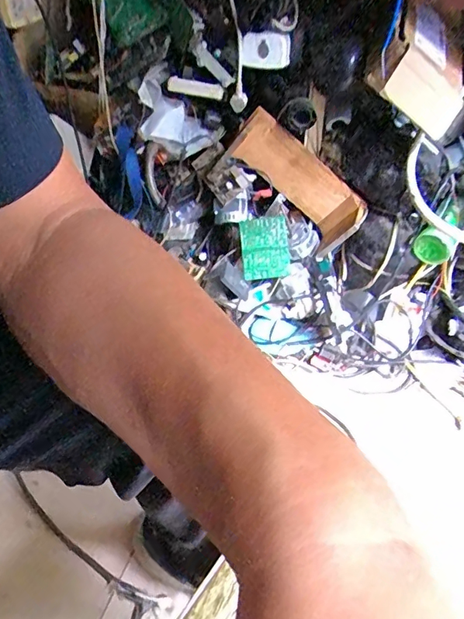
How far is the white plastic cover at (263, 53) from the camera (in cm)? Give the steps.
Edges: (241, 51), (290, 51)
Physical size ≈ 8.9 cm
Size in pixels = 290 - 241 = 49 px
Focal length ≈ 470 px
Depth = focal length · physical size / size in pixels = 470 · 8.9 / 49 = 85.4 cm
